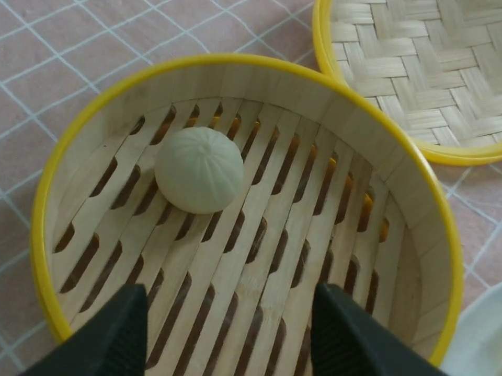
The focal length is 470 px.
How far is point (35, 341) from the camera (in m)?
0.24
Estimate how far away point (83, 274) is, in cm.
23.8
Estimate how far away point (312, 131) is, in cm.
30.1
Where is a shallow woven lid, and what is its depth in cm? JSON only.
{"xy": [439, 68], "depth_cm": 37.5}
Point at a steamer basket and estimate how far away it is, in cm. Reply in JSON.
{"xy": [241, 79], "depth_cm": 28.6}
